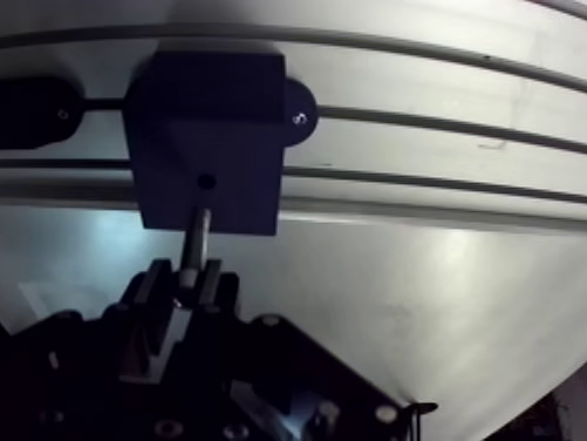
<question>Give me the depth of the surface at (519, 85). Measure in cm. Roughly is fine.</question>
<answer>25 cm</answer>
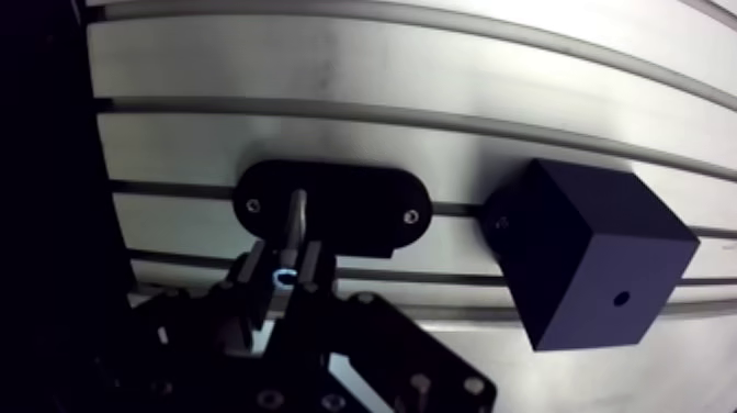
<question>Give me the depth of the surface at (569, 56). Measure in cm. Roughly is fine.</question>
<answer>18 cm</answer>
